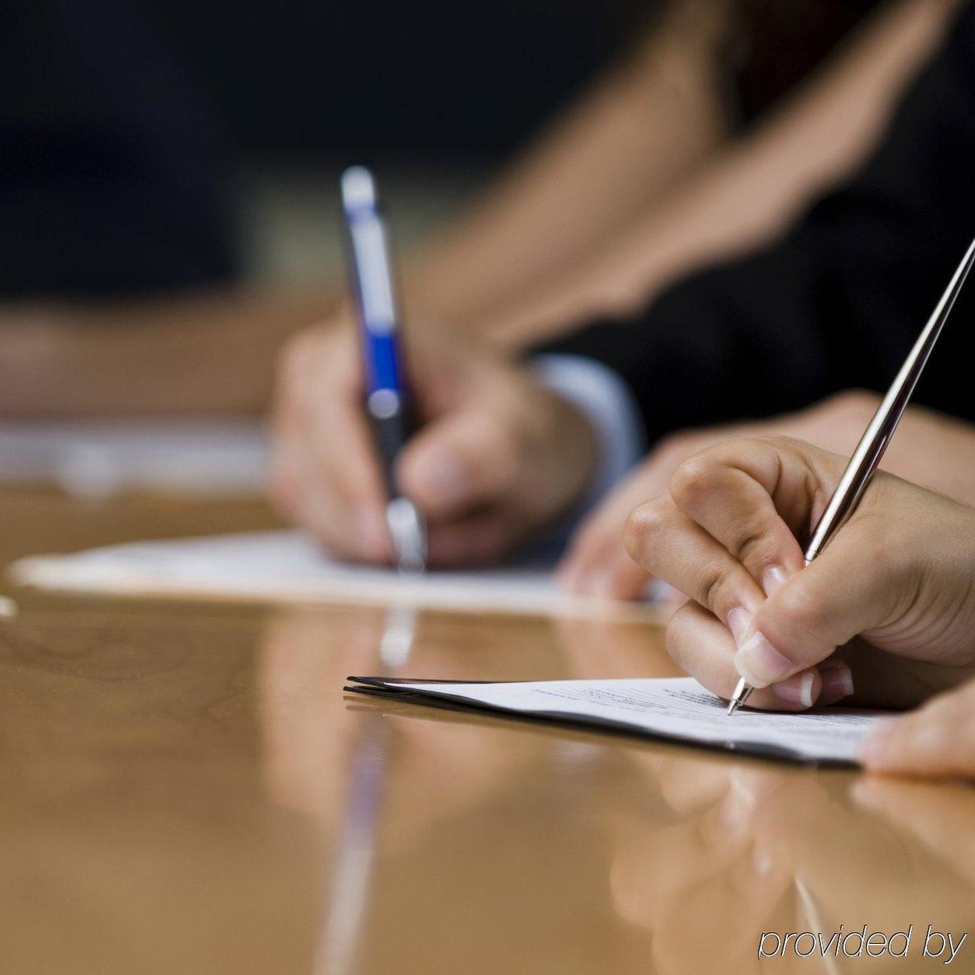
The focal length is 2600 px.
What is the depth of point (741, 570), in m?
0.667
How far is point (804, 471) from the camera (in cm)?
67.2
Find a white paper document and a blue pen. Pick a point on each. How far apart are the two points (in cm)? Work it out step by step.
White paper document: at (300, 578), depth: about 88.8 cm
Blue pen: at (381, 355), depth: about 94.9 cm
Gap across the image: about 8.3 cm
Depth gap = 94.9 - 88.8 = 6.1 cm
Distance = sqrt(gap across the image^2 + depth gap^2) = sqrt(8.3^2 + 6.1^2) = 10.3 cm
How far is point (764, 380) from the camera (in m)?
1.080
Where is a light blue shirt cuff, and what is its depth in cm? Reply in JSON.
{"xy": [597, 413], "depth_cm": 102.1}
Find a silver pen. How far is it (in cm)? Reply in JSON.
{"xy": [882, 425], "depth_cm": 64.6}
